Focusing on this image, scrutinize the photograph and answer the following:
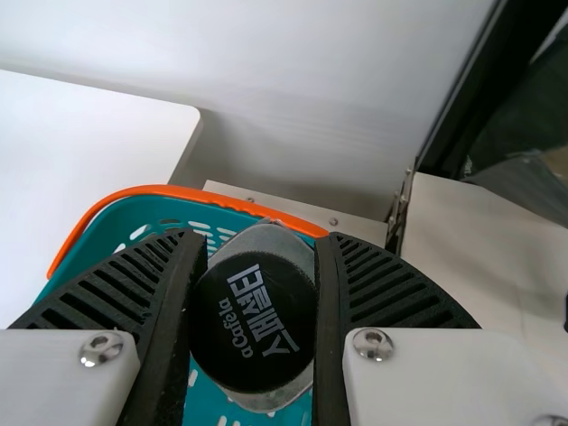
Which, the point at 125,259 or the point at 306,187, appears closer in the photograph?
the point at 125,259

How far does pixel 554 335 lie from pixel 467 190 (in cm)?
16.9

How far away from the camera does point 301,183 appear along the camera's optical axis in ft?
2.773

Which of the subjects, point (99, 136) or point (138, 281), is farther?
point (99, 136)

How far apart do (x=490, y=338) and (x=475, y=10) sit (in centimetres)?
48.7

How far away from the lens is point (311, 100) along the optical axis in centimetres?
61.4

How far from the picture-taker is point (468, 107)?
1.089 ft

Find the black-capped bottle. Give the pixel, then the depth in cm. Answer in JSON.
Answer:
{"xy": [253, 316], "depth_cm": 10.0}

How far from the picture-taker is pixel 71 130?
0.632 meters

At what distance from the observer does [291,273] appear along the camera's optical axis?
0.333 feet

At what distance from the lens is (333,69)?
547 millimetres

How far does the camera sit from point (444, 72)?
499mm

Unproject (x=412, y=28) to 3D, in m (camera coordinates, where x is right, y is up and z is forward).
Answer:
(0.170, 0.245, 0.460)

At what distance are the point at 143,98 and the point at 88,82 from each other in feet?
0.539

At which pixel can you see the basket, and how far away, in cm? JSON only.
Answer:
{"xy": [132, 217], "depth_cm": 38.0}

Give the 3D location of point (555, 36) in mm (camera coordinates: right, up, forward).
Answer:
(197, 128, 252)

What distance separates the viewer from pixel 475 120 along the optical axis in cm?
34.2

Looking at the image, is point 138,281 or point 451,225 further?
point 451,225

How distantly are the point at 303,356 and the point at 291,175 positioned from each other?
2.420 ft
